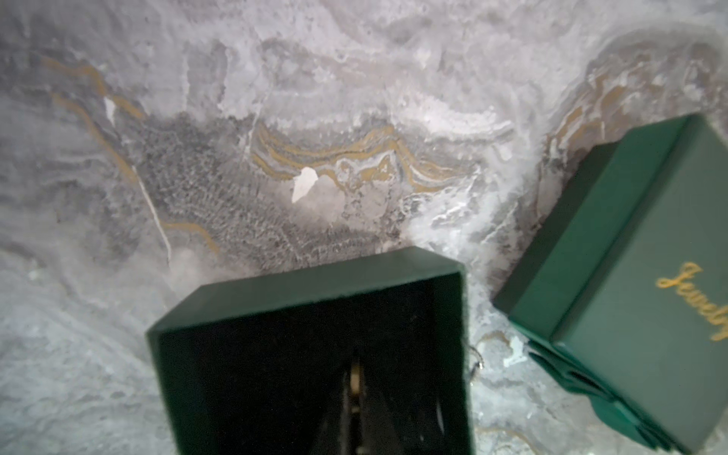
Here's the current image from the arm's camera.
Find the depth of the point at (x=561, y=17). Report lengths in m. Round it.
0.10 meters
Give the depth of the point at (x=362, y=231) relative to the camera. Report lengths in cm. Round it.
10 centimeters
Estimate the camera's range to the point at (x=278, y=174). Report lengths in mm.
89 millimeters
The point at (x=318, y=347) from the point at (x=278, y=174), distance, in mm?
62 millimeters
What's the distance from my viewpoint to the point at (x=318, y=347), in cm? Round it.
10 centimeters
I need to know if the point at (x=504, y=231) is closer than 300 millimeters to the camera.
yep
